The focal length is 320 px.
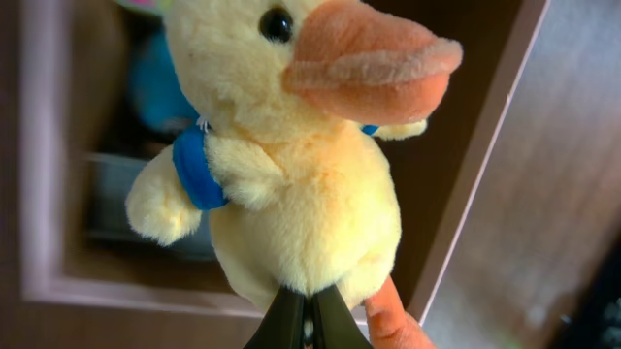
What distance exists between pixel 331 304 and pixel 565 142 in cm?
30.7

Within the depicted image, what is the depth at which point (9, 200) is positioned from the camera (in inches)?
8.52

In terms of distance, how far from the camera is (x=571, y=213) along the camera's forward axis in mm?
301

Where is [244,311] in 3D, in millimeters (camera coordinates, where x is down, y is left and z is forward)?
(72, 36, 165)

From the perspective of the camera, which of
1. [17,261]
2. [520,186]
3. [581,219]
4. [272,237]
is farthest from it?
[581,219]

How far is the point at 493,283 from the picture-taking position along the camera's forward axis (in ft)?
1.019

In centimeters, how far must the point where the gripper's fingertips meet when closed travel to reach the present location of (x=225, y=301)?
8.6

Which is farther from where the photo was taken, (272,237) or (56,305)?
(56,305)

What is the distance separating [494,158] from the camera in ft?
0.881

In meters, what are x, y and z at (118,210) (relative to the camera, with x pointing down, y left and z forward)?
(0.019, 0.101, 0.163)

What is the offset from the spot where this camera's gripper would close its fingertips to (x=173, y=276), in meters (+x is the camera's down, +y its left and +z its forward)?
(0.019, 0.071, 0.068)

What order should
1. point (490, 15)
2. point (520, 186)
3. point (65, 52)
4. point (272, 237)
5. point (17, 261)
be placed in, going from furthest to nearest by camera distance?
point (520, 186), point (17, 261), point (490, 15), point (65, 52), point (272, 237)

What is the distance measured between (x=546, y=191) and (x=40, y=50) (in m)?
0.366

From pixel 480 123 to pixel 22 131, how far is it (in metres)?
0.278

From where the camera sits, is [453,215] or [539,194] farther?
[539,194]

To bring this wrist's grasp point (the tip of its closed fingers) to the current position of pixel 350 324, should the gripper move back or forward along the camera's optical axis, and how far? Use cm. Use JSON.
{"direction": "back", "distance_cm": 3.4}

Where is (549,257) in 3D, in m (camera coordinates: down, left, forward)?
(0.082, -0.238, 0.312)

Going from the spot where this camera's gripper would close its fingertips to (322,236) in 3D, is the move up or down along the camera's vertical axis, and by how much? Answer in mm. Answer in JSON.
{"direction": "up", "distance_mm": 18}

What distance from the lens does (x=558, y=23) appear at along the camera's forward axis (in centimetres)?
24.2

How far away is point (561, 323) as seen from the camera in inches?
13.49

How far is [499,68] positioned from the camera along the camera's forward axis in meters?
0.148

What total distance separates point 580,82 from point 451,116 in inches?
6.80

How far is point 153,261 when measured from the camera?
0.551 feet

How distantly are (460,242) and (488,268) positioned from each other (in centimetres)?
4.7

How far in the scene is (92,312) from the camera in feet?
0.826

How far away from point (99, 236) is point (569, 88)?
357 millimetres
